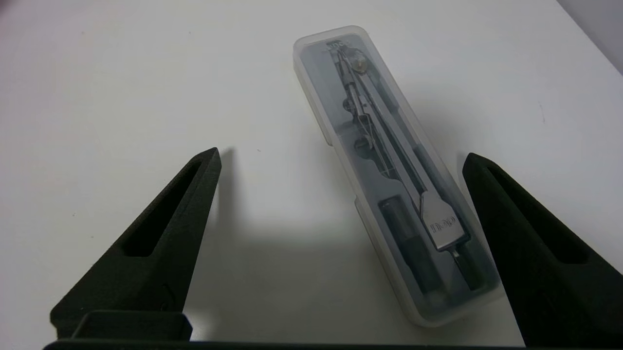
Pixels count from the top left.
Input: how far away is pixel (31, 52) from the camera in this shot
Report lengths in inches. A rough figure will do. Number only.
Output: 6
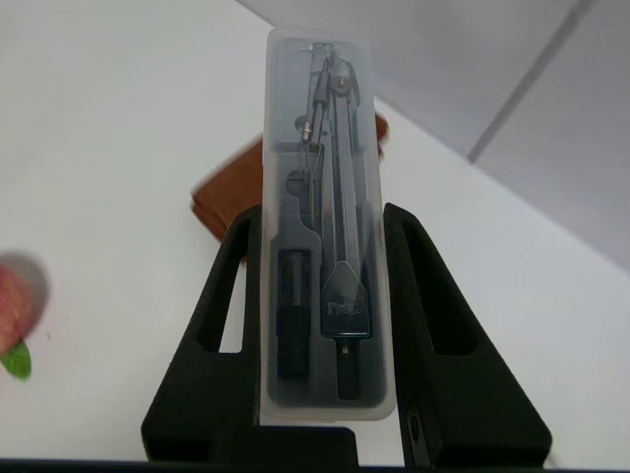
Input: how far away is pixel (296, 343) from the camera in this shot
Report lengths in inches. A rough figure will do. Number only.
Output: 3
